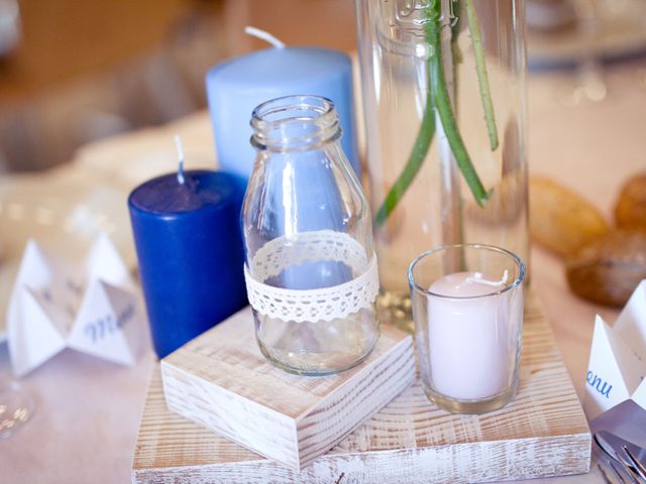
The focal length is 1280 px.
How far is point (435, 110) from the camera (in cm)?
65.4
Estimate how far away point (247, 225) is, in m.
0.64
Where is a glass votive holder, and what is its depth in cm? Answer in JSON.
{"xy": [468, 325], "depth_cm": 60.9}
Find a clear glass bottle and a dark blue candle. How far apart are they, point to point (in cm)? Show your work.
Clear glass bottle: pixel (309, 241), depth ≈ 65.0 cm
Dark blue candle: pixel (189, 253), depth ≈ 67.0 cm
Offset across the image ≈ 6.3 cm
Depth offset = 67.0 - 65.0 = 2.0 cm
Straight-line distance = √(offset across the image² + depth offset²) = √(6.3² + 2.0²) = 6.6 cm
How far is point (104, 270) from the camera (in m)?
0.77
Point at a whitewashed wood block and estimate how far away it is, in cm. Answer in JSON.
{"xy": [277, 394], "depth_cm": 61.3}
